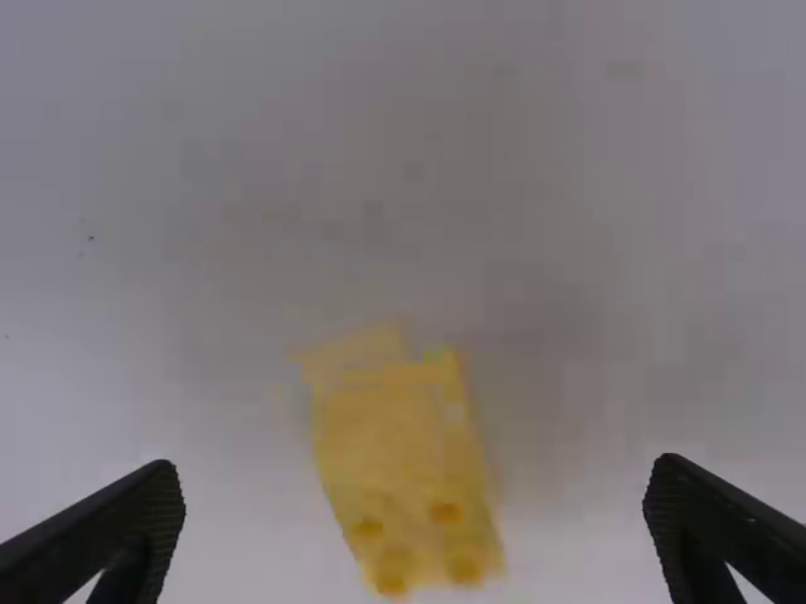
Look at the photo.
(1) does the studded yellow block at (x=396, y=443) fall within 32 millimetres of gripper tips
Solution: yes
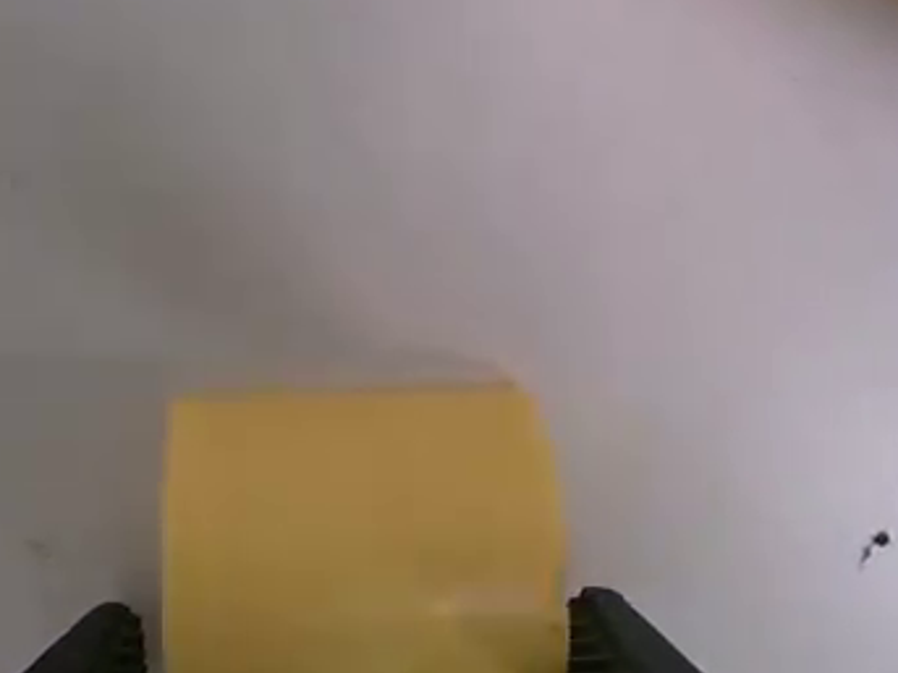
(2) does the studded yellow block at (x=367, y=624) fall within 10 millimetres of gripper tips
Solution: no
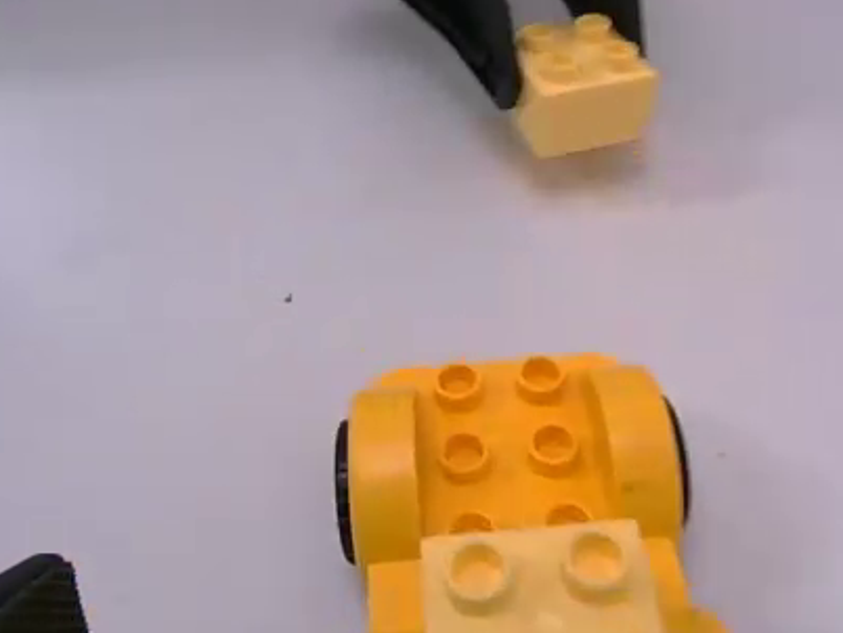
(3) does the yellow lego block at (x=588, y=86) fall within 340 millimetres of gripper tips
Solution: yes
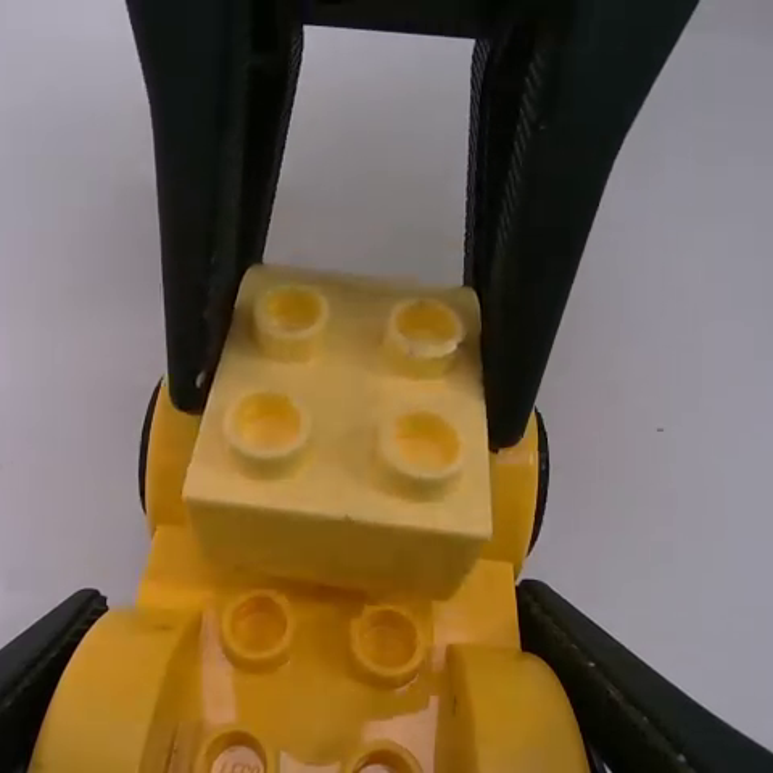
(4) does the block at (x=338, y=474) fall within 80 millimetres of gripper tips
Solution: yes
